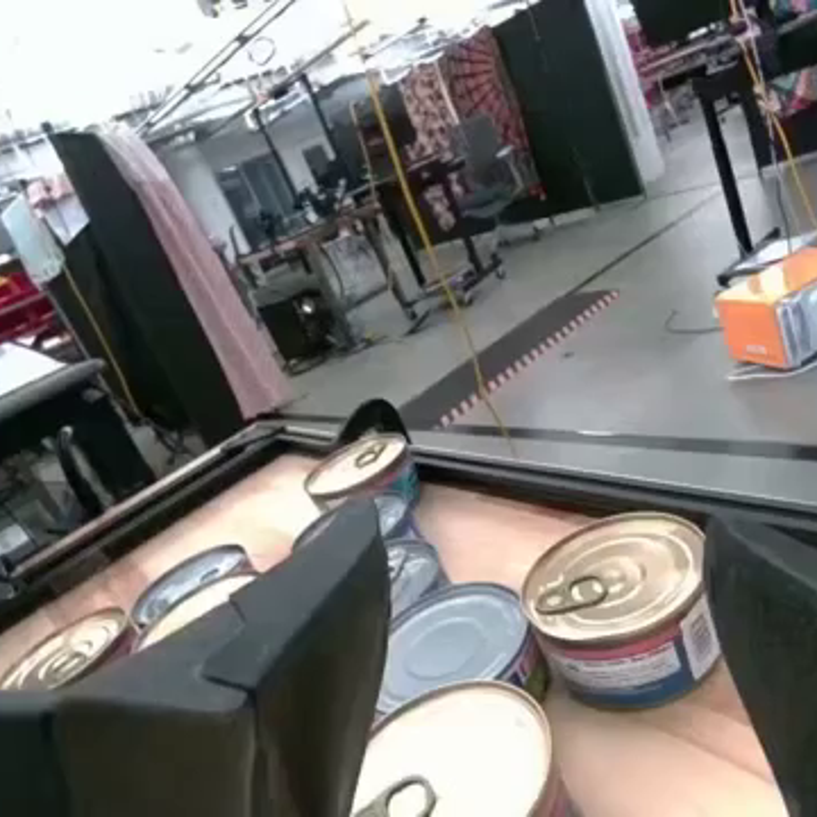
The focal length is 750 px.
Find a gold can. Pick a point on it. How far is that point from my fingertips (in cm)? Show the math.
Where the fingertips would meet: at (559, 539), depth ≈ 10.9 cm
Gold can: at (618, 609), depth ≈ 30.7 cm
Ahead = object depth − fingertip depth = 30.7 − 10.9 = 19.8 cm
Right of the fingertips ≈ 4.4 cm
Down from the fingertips ≈ 6.2 cm
Straight-line distance = √(ahead² + right² + down²) = √(19.8² + 4.4² + 6.2²) = 21.2 cm
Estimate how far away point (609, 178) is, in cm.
587.6
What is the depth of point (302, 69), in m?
4.759
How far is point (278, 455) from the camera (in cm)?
81.4
